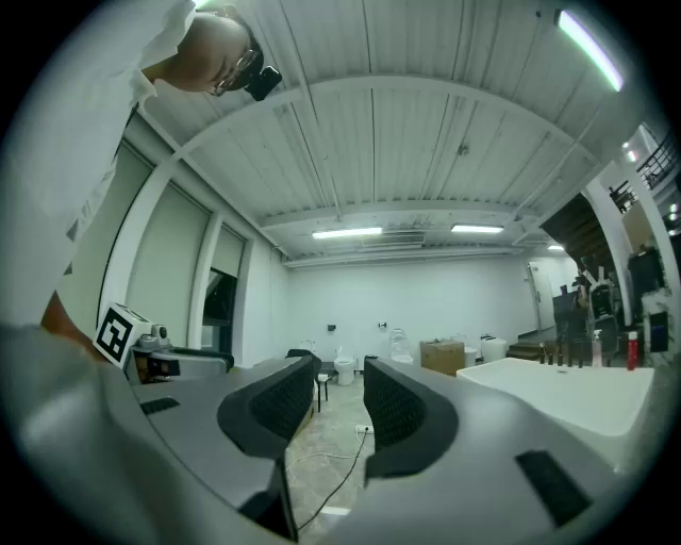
quick check: the surface at (x=317, y=321) or the surface at (x=245, y=143) closer to cam?
The surface at (x=245, y=143).

In this picture, how far from the camera is the surface at (x=353, y=332)?
11.4 ft.

Which is farther away in this picture, the surface at (x=325, y=262) or the surface at (x=216, y=349)?
The surface at (x=325, y=262).

Tell me how far into the scene the surface at (x=482, y=347) sits, measured from the camera.
8.8 ft.

Depth reading at the surface at (x=322, y=307)?
12.3 ft.

Estimate, in the real 3D scene, the distance from the surface at (x=216, y=349) to the surface at (x=322, y=307).
7.7 ft.

